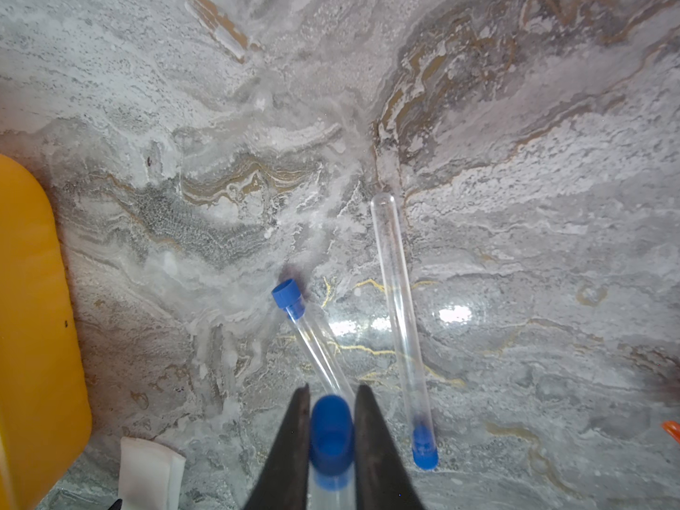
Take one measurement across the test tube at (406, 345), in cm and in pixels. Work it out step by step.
Actual size ~ 16.1 cm
Opposite edges: (381, 193), (427, 469)
Size in pixels = sqrt((427 - 381)**2 + (469 - 193)**2) = 280 px
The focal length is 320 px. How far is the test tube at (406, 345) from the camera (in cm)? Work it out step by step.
Depth = focal length * actual size / size in pixels = 320 * 16.1 / 280 = 18.4 cm
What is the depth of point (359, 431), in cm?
7.7
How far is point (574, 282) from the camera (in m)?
0.171
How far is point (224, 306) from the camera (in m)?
0.209
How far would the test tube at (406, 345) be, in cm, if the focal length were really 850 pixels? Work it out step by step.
Depth = focal length * actual size / size in pixels = 850 * 16.1 / 280 = 48.9 cm
